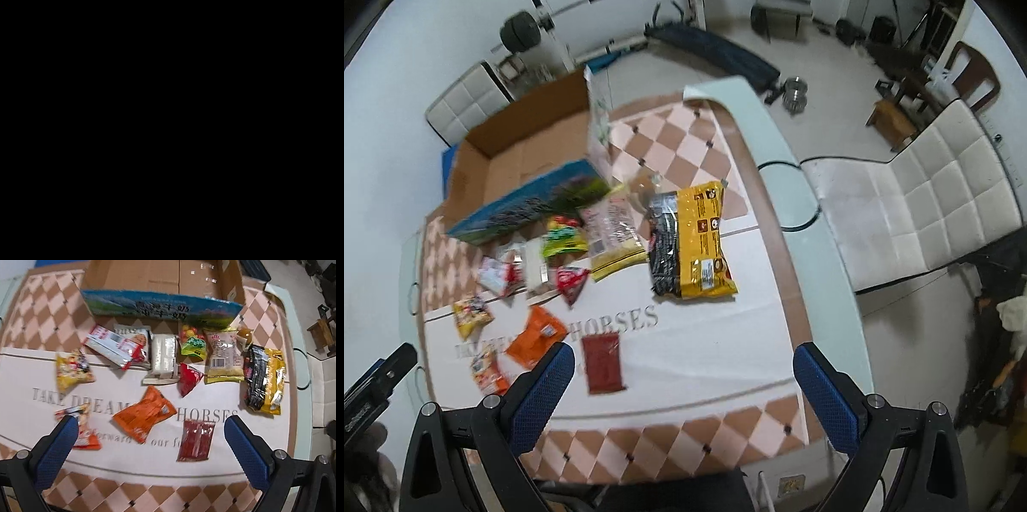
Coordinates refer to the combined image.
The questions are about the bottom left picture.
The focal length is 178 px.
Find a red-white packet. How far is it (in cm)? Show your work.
Position in the image: (114, 348)
Edge pixels: (105, 357), (120, 335)
Span in the image = √((120 - 105)² + (357 - 335)²) = 27 px
Physical span ≈ 5.8 cm
Depth = focal length · physical span / span in the image = 178 · 5.8 / 27 = 38.2 cm
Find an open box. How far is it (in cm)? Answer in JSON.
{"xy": [164, 303], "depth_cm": 35.3}
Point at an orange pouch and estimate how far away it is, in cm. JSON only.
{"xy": [145, 417], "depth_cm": 33.5}
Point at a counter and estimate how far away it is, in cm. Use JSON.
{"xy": [13, 370], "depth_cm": 38.1}
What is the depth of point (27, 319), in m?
0.42
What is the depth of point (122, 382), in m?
0.38
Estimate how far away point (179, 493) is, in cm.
31.8
